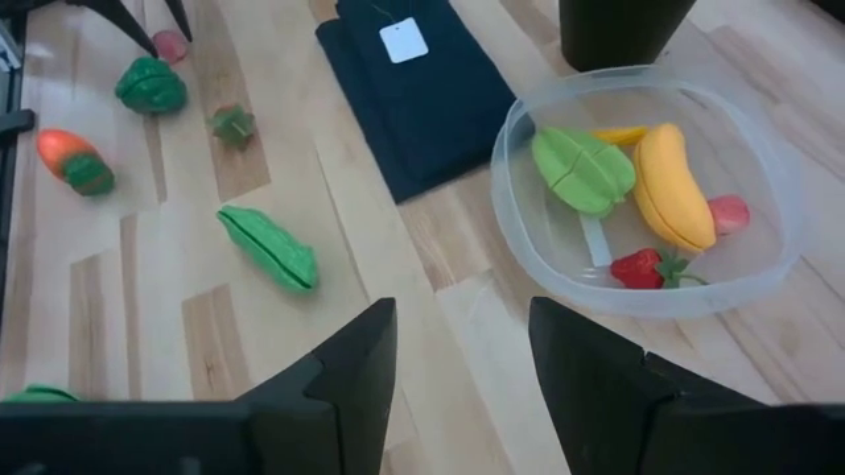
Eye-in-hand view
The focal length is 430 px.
Camera distance of the banana in millimetres?
=> Approximately 275 mm
Could you tell me how long the banana is in the real world in millimetres?
=> Approximately 83 mm
